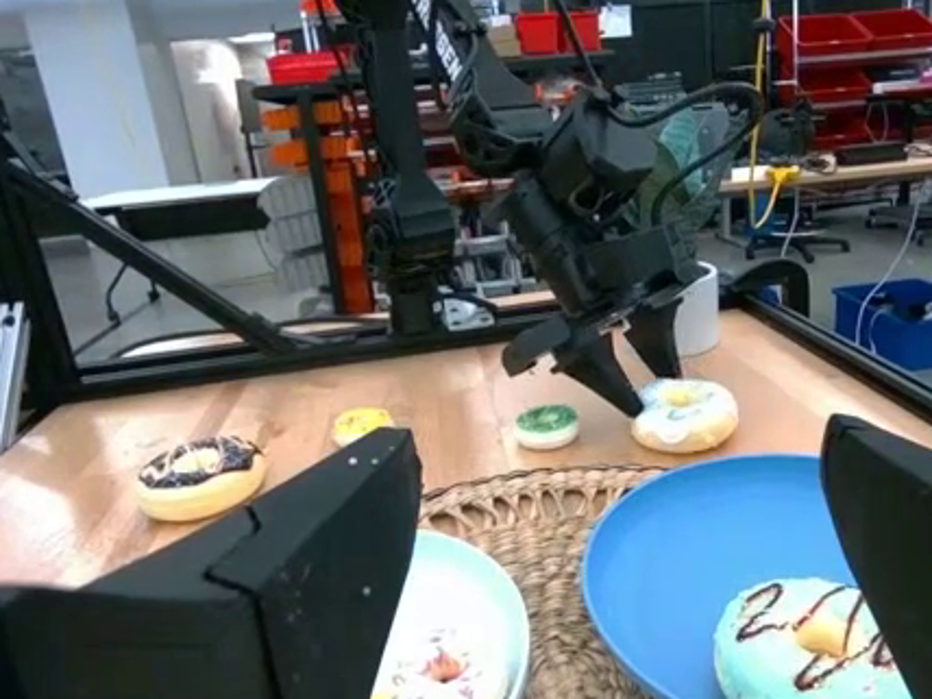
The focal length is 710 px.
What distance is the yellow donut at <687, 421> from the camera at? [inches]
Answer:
Roughly 19.3 in.
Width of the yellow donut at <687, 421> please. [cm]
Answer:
Roughly 7.0 cm.
